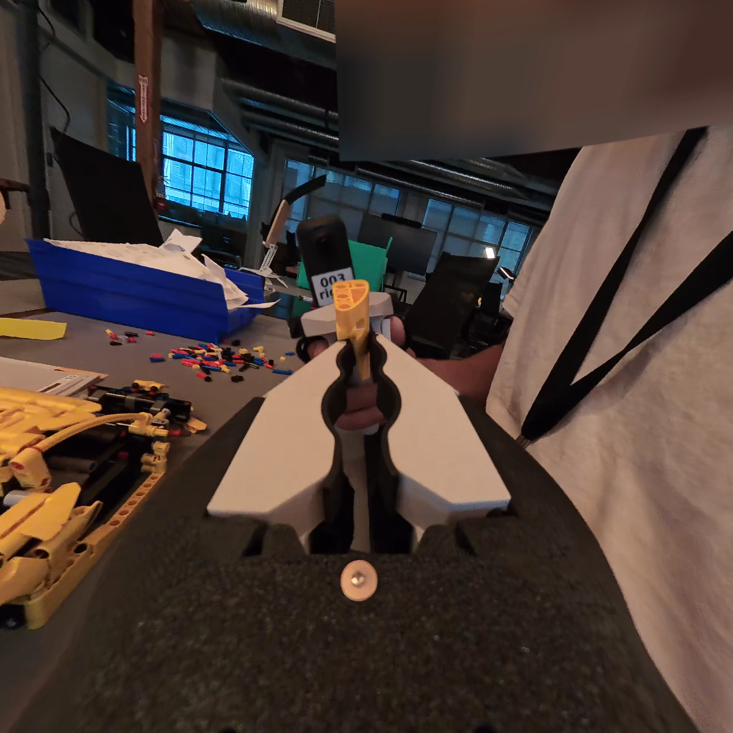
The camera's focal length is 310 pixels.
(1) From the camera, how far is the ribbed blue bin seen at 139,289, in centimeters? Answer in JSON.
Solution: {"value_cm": 47.1}
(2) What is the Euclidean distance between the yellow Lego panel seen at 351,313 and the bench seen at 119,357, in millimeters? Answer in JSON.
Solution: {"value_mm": 415}
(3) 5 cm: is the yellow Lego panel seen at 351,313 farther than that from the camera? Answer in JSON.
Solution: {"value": true}
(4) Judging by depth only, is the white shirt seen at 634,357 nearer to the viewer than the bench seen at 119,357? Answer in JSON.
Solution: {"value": true}
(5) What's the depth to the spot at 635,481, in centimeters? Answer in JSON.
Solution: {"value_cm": 17.2}
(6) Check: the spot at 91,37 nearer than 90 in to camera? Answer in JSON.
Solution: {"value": false}
